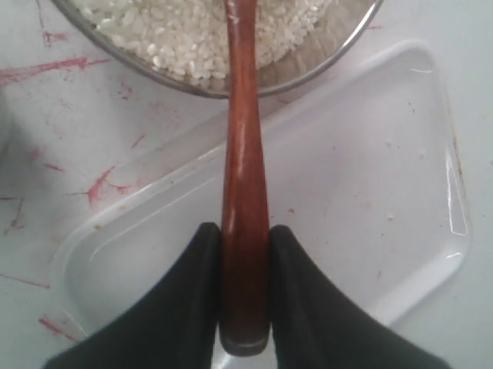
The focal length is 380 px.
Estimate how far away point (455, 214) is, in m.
0.315
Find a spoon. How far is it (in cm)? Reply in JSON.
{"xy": [243, 138], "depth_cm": 11.2}
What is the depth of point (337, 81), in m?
0.243
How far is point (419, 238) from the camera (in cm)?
30.3
